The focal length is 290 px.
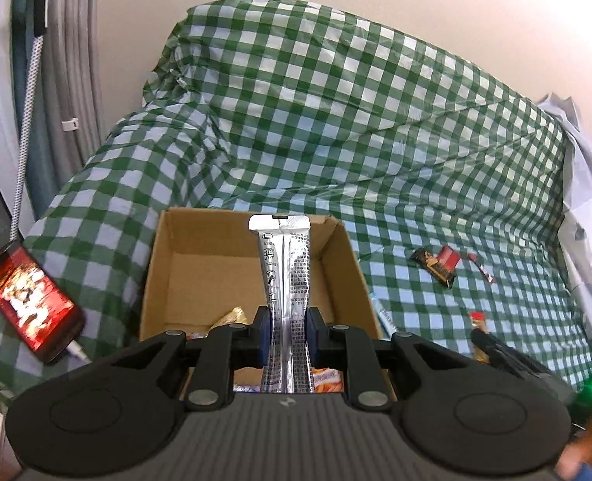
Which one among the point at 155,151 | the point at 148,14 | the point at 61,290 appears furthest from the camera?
the point at 148,14

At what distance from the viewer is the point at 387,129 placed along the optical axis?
2.111ft

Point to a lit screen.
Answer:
(30, 302)

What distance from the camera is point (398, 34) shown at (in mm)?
531

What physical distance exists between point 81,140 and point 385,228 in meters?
0.86

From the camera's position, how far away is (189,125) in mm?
536

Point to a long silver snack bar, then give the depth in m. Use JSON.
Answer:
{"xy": [282, 268], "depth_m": 0.162}

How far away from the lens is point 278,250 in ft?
0.55

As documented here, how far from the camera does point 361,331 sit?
3.93 inches

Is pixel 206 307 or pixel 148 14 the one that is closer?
pixel 206 307

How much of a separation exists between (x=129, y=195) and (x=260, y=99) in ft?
1.26

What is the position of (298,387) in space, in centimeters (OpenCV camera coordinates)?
(0.2, 7.5, 13.3)

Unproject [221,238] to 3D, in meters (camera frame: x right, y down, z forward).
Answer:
(-0.122, -0.004, 0.460)

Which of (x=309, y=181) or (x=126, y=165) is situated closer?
(x=126, y=165)

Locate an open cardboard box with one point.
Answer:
[170,256]

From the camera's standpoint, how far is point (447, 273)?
604mm

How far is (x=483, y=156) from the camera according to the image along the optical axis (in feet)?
2.19

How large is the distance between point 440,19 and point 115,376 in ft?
3.10

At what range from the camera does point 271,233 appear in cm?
17.0

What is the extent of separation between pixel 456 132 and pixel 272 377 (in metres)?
0.76
